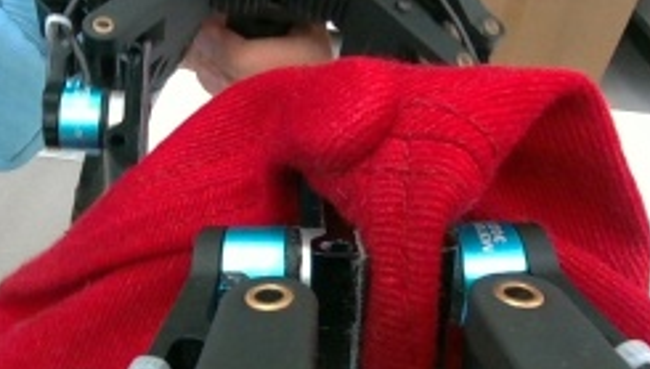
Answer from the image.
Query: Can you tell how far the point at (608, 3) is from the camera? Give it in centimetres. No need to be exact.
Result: 192
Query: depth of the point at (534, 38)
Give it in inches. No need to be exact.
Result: 79
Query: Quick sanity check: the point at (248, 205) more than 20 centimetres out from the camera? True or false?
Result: false
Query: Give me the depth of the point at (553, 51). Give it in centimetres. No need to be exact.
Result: 203
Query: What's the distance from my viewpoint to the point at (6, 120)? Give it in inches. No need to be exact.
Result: 13
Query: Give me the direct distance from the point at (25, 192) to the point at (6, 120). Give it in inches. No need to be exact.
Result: 52
